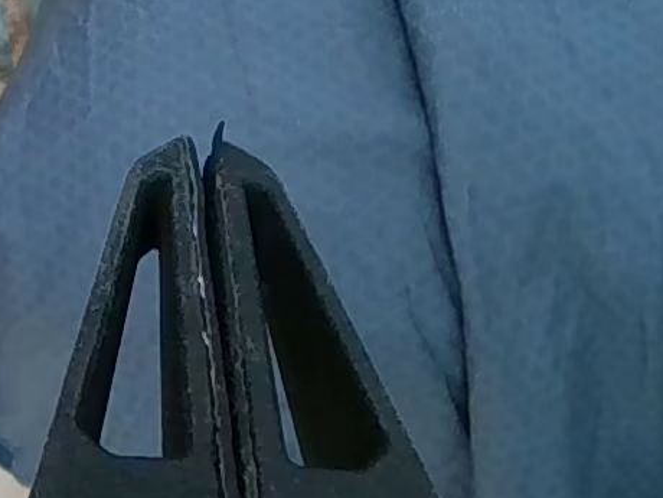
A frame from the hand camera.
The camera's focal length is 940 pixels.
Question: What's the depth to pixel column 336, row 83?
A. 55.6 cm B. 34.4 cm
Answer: B

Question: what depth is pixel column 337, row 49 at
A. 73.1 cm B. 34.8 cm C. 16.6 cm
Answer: B

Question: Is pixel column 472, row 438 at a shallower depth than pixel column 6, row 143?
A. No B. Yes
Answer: A

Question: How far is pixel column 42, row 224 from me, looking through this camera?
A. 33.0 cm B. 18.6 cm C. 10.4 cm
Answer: A

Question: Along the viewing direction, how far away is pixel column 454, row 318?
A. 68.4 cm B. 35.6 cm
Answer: B

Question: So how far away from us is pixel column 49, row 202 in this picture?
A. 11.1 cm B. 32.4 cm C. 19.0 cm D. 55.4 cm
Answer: B

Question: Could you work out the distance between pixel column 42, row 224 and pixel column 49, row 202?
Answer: 1.1 cm

